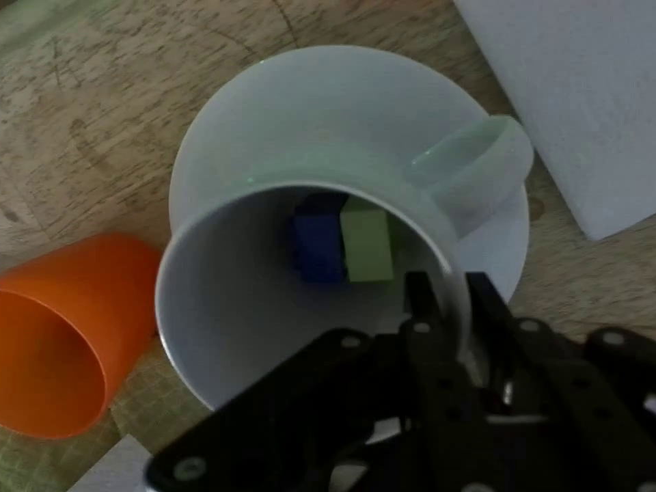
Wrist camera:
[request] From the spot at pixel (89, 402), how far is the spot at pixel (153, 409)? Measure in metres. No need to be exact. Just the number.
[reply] 0.05
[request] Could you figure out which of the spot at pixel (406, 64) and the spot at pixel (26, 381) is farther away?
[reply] spot at pixel (26, 381)
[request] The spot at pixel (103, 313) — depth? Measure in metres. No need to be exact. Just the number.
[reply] 0.21
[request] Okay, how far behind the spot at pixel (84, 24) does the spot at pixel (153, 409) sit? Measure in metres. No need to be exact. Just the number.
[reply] 0.05
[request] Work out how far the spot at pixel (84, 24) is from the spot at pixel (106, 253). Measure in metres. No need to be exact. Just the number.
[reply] 0.11
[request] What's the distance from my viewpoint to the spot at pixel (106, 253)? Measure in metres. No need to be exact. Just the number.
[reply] 0.25
